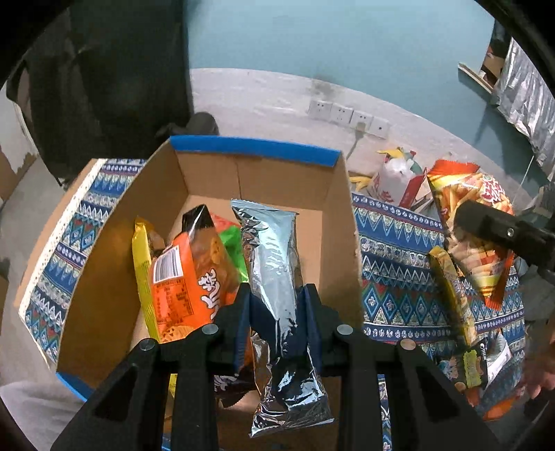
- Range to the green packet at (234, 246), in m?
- 0.217 m.
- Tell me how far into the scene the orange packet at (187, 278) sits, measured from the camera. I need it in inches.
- 5.3 in.
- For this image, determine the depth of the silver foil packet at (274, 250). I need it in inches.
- 4.6 in.
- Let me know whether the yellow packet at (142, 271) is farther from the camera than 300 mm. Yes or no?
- No.
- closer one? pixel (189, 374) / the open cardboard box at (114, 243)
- Pixel (189, 374).
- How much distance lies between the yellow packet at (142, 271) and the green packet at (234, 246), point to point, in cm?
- 10.2 cm.
